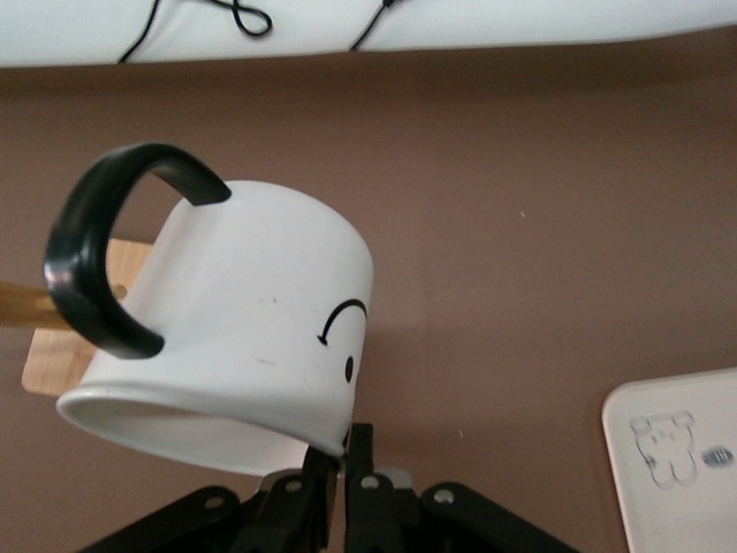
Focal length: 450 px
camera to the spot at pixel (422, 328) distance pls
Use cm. 44.2 centimetres
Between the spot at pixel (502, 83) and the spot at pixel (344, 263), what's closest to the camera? the spot at pixel (344, 263)
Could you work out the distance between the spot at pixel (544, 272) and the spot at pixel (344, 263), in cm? 34.8 centimetres
